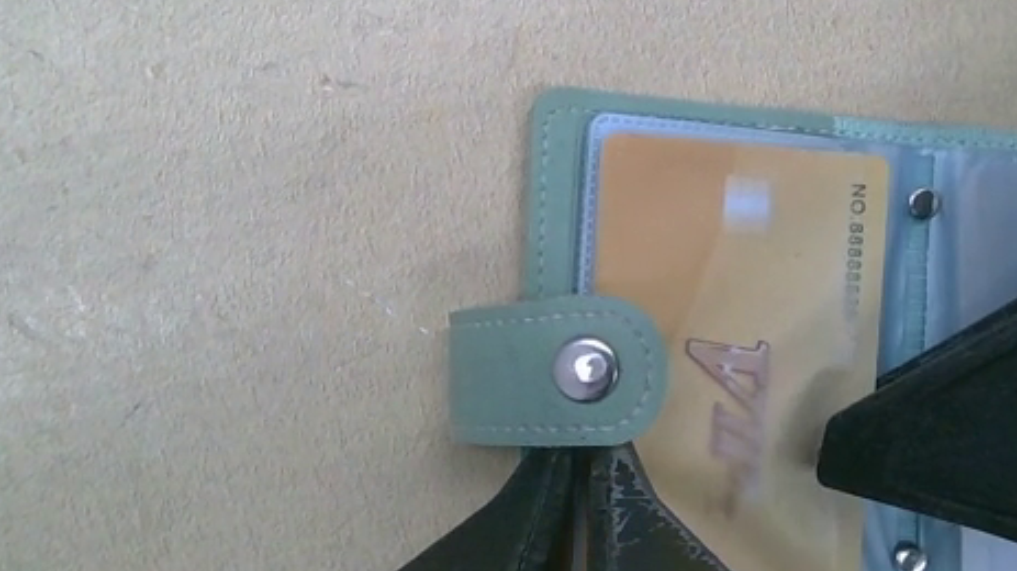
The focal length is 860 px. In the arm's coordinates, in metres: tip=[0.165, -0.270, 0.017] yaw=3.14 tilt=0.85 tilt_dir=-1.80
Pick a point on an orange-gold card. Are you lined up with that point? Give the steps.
Orange-gold card: at (745, 247)
Where the gripper would land if lowered straight down: (575, 440)
Gap right in the image: about 0.030 m
Gap up in the image: about 0.035 m
Image right, in the arm's axes = (cos(yaw), sin(yaw)) = (cos(3.14), sin(3.14)) = (-1.000, 0.002)
Image up, in the arm's axes = (-sin(yaw), cos(yaw)) = (-0.002, -1.000)
Move = gap right * image right + gap up * image up = 0.030 * (-1.000, 0.002) + 0.035 * (-0.002, -1.000) = (-0.030, -0.035) m
Goal = tip + move = (0.165, -0.270) + (-0.030, -0.035) = (0.135, -0.305) m
Distance to move = sqrt((-0.030)^2 + (-0.035)^2) = 0.046 m
Lined up (within 0.02 m)? 0.046 >= 0.02, so no
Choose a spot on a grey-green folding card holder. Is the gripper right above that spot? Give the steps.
Grey-green folding card holder: at (996, 209)
Where the gripper would land if lowered straight down: (575, 440)
Gap right in the image: about 0.084 m
Gap up in the image: about 0.044 m
Image right, in the arm's axes = (cos(yaw), sin(yaw)) = (cos(3.14), sin(3.14)) = (-1.000, 0.002)
Image up, in the arm's axes = (-sin(yaw), cos(yaw)) = (-0.002, -1.000)
Move = gap right * image right + gap up * image up = 0.084 * (-1.000, 0.002) + 0.044 * (-0.002, -1.000) = (-0.084, -0.044) m
Goal = tip + move = (0.165, -0.270) + (-0.084, -0.044) = (0.081, -0.314) m
Distance to move = sqrt((-0.084)^2 + (-0.044)^2) = 0.095 m
Lined up (within 0.02 m)? 0.095 >= 0.02, so no
